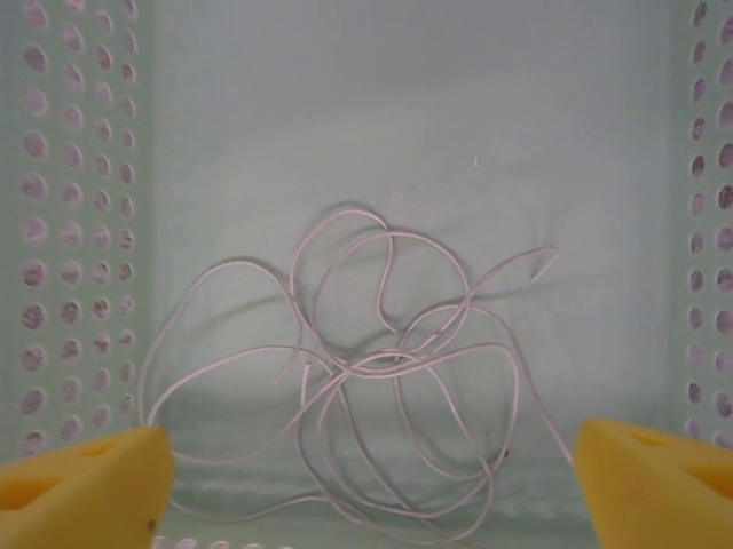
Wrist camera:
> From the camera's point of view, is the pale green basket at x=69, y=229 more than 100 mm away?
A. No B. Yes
B
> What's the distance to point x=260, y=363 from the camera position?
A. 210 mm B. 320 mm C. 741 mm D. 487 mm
A
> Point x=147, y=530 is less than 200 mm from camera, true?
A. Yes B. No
A
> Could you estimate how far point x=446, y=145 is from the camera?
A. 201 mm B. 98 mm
A
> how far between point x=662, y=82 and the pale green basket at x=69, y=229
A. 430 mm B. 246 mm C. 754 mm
B
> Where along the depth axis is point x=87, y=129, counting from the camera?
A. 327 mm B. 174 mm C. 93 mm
B
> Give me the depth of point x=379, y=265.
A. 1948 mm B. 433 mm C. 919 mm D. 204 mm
D
